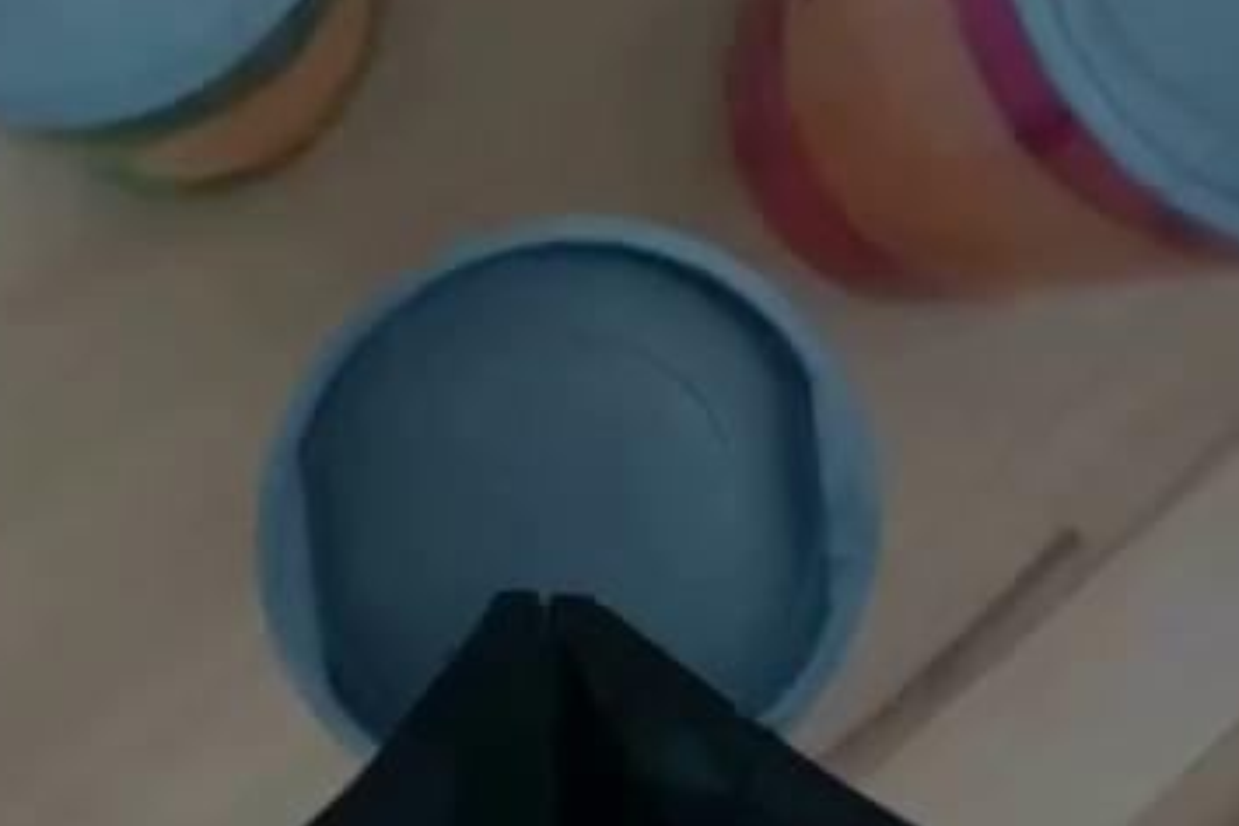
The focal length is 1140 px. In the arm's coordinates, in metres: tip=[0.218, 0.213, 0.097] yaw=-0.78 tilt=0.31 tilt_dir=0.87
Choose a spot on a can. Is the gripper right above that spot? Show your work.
Can: pixel (558, 488)
Where the gripper would land: (541, 570)
Gap right in the picture ≈ 0.000 m
Gap up in the picture ≈ 0.016 m
Picture right, in the arm's axes = (cos(yaw), sin(yaw)) = (cos(-0.78), sin(-0.78)) = (0.711, -0.703)
Picture up, in the arm's axes = (-sin(yaw), cos(yaw)) = (0.703, 0.711)
Move = gap right × picture right + gap up × picture up = 0.000 × (0.711, -0.703) + 0.016 × (0.703, 0.711) = (0.011, 0.011) m
Target = tip + move = (0.218, 0.213) + (0.011, 0.011) = (0.229, 0.224) m
Length of the move = √(0.011² + 0.011²) = 0.016 m
Lined up (within 0.02 m)? 0.016 < 0.02, so yes
